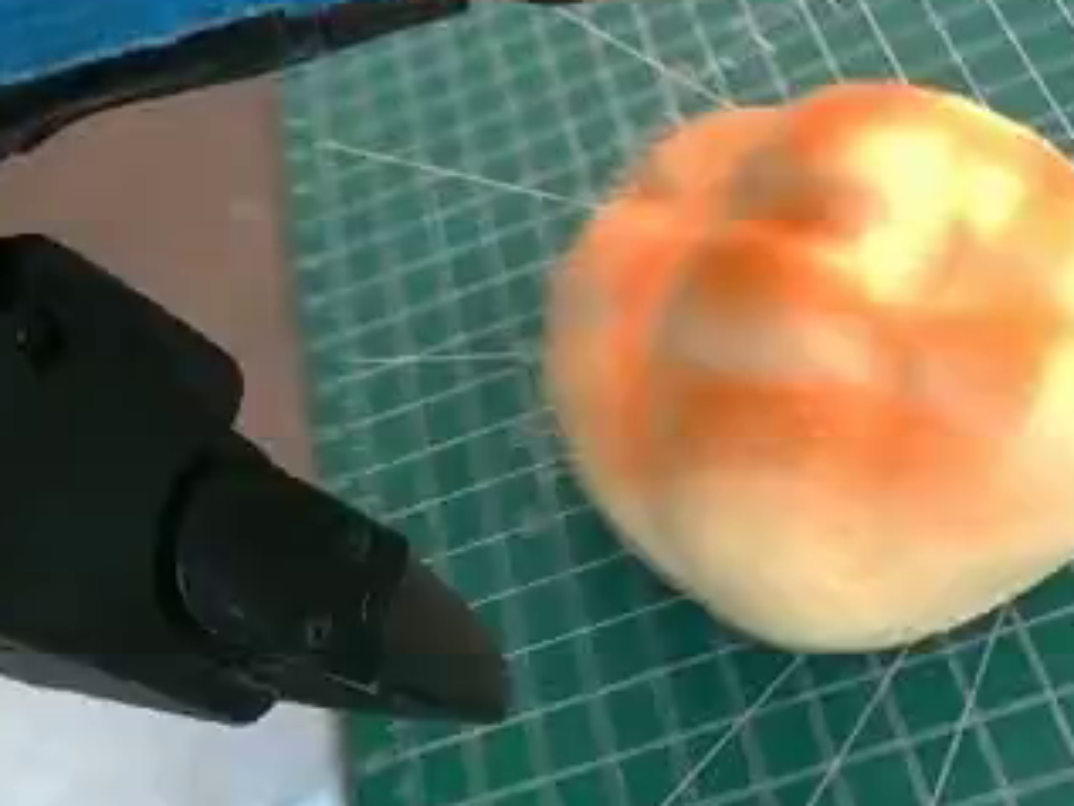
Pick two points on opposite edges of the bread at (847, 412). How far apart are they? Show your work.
Physical span ≈ 6.5 cm
Edge pixels: (847, 86), (847, 648)
Span in the image = 648 - 86 = 562 px
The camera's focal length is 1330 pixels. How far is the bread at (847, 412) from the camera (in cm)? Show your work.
Depth = focal length × physical span / span in the image = 1330 × 6.5 / 562 = 15.4 cm
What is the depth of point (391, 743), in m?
0.187
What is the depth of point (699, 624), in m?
0.180
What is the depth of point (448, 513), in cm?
20.1
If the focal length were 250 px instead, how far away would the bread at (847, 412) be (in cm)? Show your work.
Depth = focal length × physical span / span in the image = 250 × 6.5 / 562 = 2.9 cm
